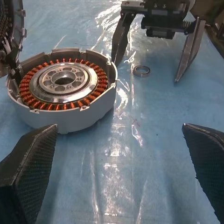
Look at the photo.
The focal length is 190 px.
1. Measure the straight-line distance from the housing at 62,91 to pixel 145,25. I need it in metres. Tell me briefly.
A string stretched from the housing at 62,91 to pixel 145,25 would measure 0.15 metres.
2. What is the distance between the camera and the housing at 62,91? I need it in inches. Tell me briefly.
The housing at 62,91 sits 6 inches from the camera.
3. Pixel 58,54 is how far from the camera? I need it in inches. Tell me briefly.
Pixel 58,54 sits 7 inches from the camera.
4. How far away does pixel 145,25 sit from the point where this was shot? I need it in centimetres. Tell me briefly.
The distance between the lens and pixel 145,25 is 23 centimetres.
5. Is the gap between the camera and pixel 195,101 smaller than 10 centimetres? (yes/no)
no
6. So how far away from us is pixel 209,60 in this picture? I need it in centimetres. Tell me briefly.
Measured from the camera, pixel 209,60 is 24 centimetres away.
